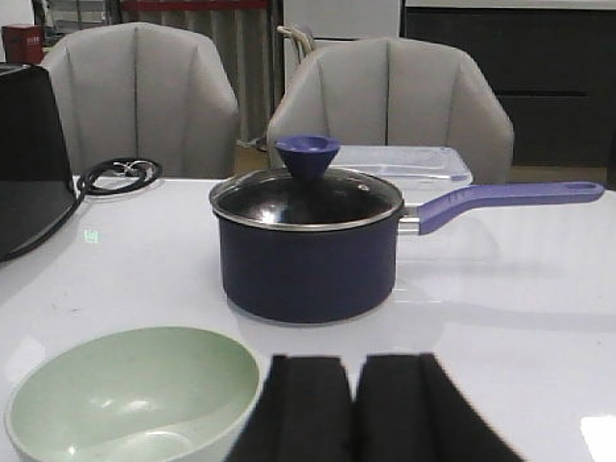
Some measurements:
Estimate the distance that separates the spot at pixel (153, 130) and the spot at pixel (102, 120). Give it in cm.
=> About 11.8 cm
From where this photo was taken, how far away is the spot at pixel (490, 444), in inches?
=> About 3.5 in
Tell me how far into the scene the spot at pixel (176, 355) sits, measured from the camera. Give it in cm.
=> About 44.4 cm
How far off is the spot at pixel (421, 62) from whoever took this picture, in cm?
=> About 135.2 cm
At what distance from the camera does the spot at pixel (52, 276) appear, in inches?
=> About 25.3 in
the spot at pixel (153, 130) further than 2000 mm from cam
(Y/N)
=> N
